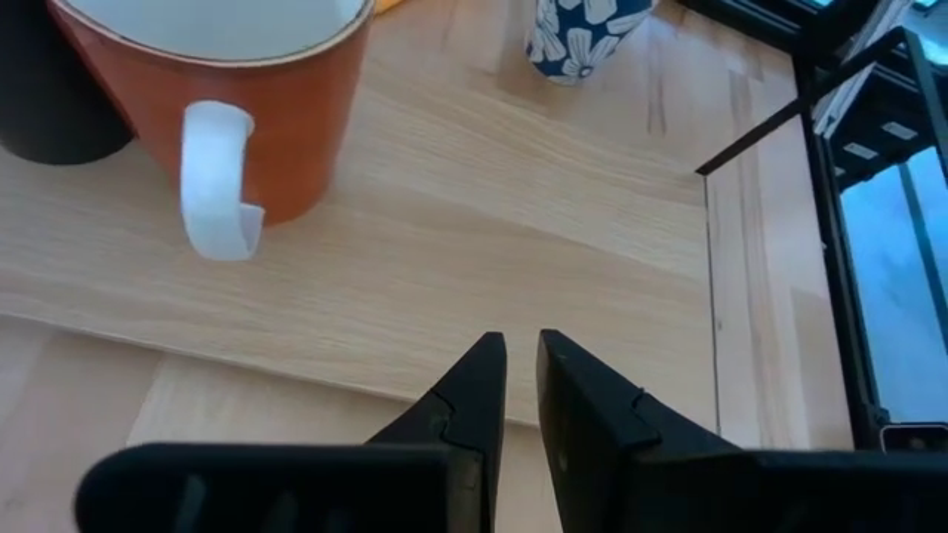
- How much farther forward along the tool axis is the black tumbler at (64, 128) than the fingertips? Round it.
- 10 centimeters
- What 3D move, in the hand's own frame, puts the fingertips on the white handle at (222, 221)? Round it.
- left 8 centimeters; up 2 centimeters; forward 4 centimeters
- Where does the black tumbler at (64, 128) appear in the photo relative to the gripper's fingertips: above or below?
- above
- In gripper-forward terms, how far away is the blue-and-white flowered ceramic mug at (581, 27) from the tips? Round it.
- 29 centimeters
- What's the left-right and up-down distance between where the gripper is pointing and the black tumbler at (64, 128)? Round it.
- left 18 centimeters; up 4 centimeters
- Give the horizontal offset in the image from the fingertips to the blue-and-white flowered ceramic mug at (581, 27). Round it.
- right 6 centimeters
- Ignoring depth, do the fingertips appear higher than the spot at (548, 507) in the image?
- yes
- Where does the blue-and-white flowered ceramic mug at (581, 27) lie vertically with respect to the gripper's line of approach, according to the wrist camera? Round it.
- up 10 centimeters
